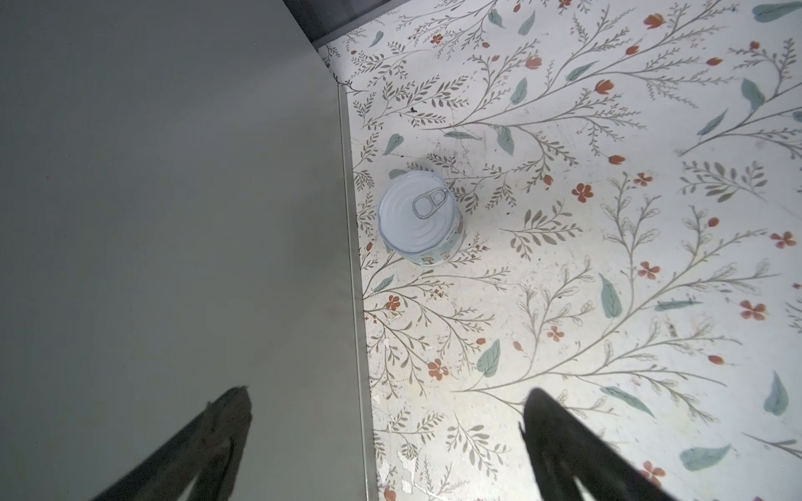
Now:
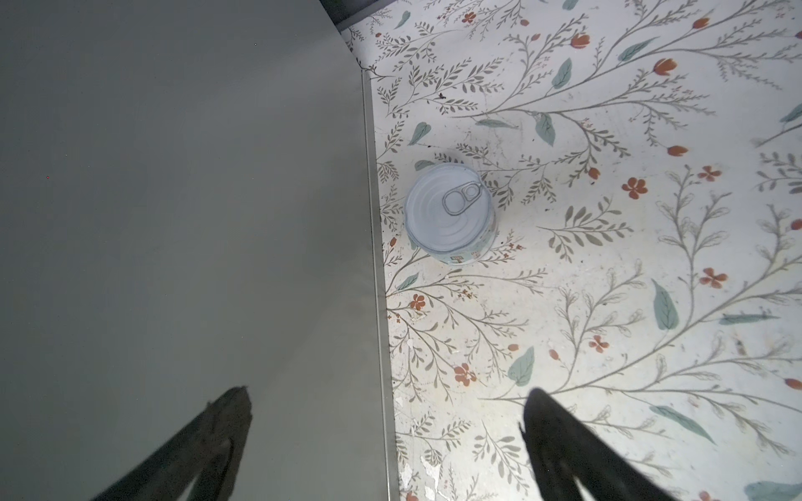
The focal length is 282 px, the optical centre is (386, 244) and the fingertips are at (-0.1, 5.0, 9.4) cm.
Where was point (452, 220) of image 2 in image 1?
[421, 223]
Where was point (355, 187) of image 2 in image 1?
[332, 194]
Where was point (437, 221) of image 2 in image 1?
[408, 225]
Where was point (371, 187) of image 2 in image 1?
[347, 194]
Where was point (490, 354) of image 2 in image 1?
[460, 349]
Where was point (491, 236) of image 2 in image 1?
[458, 238]
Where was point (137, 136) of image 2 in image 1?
[123, 143]
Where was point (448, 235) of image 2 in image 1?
[418, 237]
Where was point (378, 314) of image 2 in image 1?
[356, 316]
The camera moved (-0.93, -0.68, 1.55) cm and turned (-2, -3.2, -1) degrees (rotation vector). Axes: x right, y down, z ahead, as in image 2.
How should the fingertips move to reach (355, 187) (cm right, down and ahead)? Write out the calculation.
In image 1: (332, 194)
Lens distortion: small
Corrected for the turn = (332, 194) rotated by (2, 3.2, 1) degrees = (349, 183)
Parallax in x = 349 - 355 = -6 px, too small to triangulate
Estimated depth ≈ 29.4 cm
Right of the camera ≈ -3.2 cm
Down from the camera ≈ -5.6 cm
From the fingertips = (right, down, depth) - fingertips = (-3.2, -5.6, 29.4) - (-0.1, 5.0, 9.4) = (-3.1, -10.6, 20.0) cm
Between the fingers? no
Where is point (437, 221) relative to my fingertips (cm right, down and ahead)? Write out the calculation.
In image 1: (408, 225)
Lens distortion: small
Corrected for the turn = (408, 225) rotated by (2, 3.2, 1) degrees = (424, 215)
Parallax in x = 424 - 437 = -13 px
Pixels from centre = 424 - 386 = 38 px
Depth = (focal length × move right - pixels from centre × move ahead) / parallax = (282 × (-0.93) - 38 × 1.55) / (-13) = (-262.26 - 58.9) / (-13) = -321.16 / (-13) = 24.7 cm
Right of the camera ≈ 4.5 cm
Down from the camera ≈ -1.8 cm
From the fingertips = (right, down, depth) - fingertips = (4.5, -1.8, 24.7) - (-0.1, 5.0, 9.4) = (4.6, -6.8, 15.3) cm
Between the fingers? no
